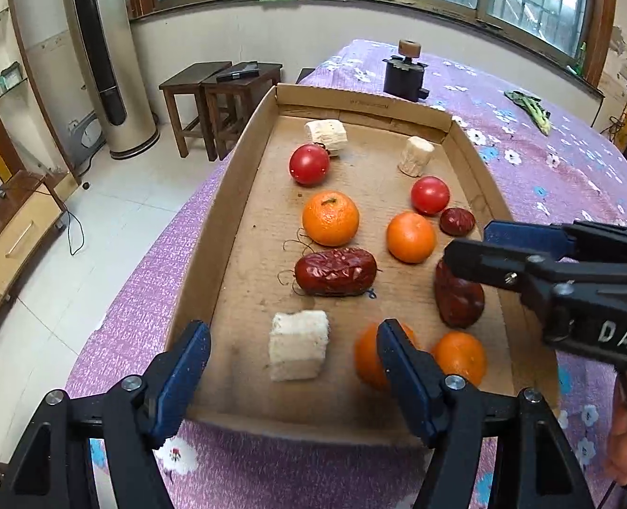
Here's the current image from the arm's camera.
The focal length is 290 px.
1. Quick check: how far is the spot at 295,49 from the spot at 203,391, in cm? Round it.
153 centimeters
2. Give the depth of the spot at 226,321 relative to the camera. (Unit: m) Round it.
Somewhere near 0.15 meters.
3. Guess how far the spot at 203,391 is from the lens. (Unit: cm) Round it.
Estimated at 13 centimeters.
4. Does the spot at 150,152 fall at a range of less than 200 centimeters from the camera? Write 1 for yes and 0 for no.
1
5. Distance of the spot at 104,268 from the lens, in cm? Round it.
Estimated at 103 centimeters.
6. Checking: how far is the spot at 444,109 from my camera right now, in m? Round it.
About 0.36 meters from the camera.
